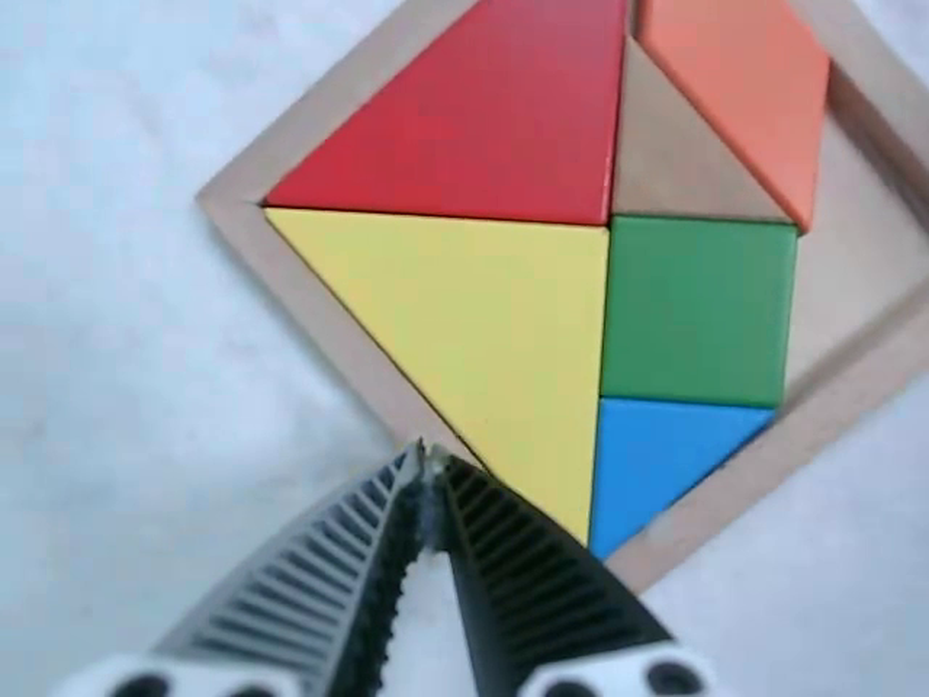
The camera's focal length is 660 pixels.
- 0.01 meters: is the green square wider than that? Reply YES or NO.
= YES
- Checking: how far is the yellow triangle at pixel 485,308 from my camera right now? [metres] Number only.
= 0.121
